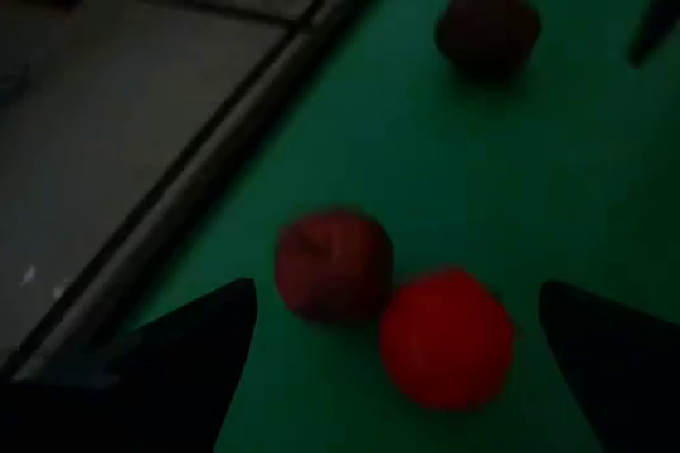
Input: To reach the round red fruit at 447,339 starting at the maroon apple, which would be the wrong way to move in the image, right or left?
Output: left
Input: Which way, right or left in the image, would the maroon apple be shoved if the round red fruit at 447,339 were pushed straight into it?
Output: left
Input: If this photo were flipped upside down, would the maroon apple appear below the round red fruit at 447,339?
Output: yes
